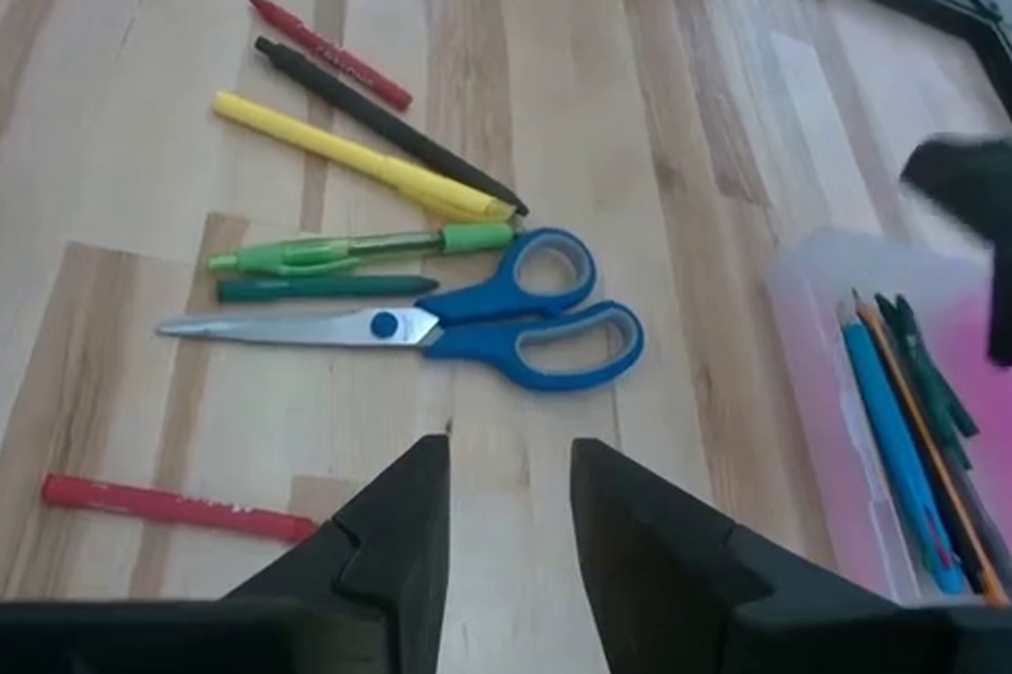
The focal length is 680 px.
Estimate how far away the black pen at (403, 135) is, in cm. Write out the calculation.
Physical span: about 14.4 cm
Edges: (256, 41), (525, 214)
Apparent span = sqrt((525 - 256)^2 + (214 - 41)^2) = 320 px
Distance = focal length * physical span / apparent span = 680 * 14.4 / 320 = 30.6 cm
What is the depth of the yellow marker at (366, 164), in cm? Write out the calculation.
Physical span: about 13.2 cm
Edges: (214, 103), (503, 220)
Apparent span = sqrt((503 - 214)^2 + (220 - 103)^2) = 312 px
Distance = focal length * physical span / apparent span = 680 * 13.2 / 312 = 28.8 cm
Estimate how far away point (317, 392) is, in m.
0.25
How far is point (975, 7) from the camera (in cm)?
62.6
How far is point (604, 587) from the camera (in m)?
0.09
